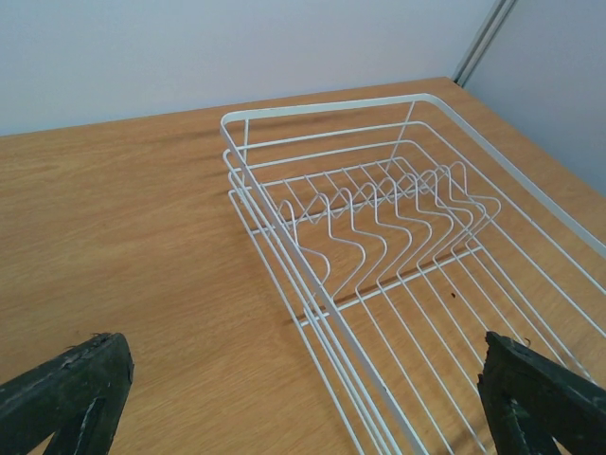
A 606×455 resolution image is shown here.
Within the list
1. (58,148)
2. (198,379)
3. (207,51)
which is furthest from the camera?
(207,51)

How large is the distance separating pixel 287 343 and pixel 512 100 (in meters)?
0.750

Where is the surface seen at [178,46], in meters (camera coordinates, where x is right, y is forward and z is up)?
(-0.153, 0.463, 0.224)

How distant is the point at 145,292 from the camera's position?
0.343 meters

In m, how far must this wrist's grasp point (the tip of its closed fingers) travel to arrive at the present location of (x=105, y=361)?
0.046

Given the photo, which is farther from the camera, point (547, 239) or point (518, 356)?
point (547, 239)

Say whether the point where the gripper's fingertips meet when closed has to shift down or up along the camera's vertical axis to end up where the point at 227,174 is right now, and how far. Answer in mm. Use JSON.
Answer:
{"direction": "up", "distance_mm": 97}

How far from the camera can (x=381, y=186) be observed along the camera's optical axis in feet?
1.722

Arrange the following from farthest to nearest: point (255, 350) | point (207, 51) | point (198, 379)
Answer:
point (207, 51) → point (255, 350) → point (198, 379)

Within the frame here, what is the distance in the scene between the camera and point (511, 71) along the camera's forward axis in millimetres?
776

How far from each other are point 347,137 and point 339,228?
0.634 feet

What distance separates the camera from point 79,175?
412 mm

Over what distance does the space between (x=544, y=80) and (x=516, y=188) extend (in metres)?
0.291

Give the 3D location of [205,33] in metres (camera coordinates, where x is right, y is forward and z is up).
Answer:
(-0.120, 0.470, 0.244)

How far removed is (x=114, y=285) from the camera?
340 millimetres

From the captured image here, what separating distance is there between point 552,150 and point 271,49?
1.988 ft

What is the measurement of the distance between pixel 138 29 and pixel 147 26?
0.035 feet

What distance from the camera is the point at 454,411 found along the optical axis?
13.32 inches

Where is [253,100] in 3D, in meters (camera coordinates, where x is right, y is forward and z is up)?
(-0.075, 0.594, 0.199)

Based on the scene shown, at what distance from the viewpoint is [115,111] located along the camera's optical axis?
481 mm

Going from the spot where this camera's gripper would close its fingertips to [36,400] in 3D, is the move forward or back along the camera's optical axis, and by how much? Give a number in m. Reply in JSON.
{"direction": "back", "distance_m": 0.032}

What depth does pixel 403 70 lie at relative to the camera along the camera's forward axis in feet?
2.453

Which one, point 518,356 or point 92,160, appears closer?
point 518,356

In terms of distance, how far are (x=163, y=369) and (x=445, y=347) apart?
10.80 inches

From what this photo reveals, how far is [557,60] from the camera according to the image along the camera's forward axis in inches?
27.83

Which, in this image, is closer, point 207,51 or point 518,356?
point 518,356

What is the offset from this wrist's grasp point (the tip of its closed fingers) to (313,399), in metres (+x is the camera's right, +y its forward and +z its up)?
(0.011, 0.221, -0.116)
